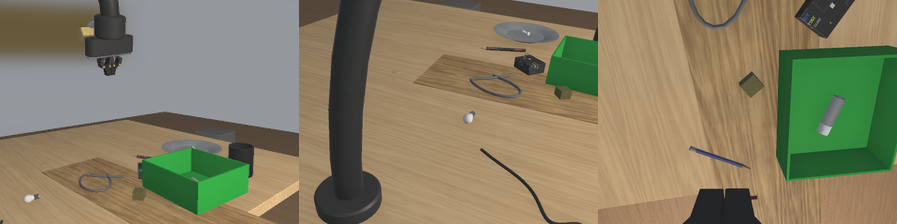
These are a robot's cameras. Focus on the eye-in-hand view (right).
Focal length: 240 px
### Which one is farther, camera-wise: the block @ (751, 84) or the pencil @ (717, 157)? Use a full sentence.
Checking the block @ (751, 84) against the pencil @ (717, 157), the farther from the camera turns out to be the pencil.

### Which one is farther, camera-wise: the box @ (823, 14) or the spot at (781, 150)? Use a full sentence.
Checking the box @ (823, 14) against the spot at (781, 150), the farther from the camera turns out to be the spot at (781, 150).

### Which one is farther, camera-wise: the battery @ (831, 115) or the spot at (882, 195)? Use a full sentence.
Checking the battery @ (831, 115) against the spot at (882, 195), the farther from the camera turns out to be the spot at (882, 195).

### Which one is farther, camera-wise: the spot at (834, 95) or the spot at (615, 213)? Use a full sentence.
Checking the spot at (834, 95) against the spot at (615, 213), the farther from the camera turns out to be the spot at (615, 213).

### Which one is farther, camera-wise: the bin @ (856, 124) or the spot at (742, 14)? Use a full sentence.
Checking the bin @ (856, 124) against the spot at (742, 14), the farther from the camera turns out to be the bin @ (856, 124).

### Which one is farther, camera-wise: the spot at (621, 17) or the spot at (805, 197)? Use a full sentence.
Checking the spot at (621, 17) against the spot at (805, 197), the farther from the camera turns out to be the spot at (805, 197).

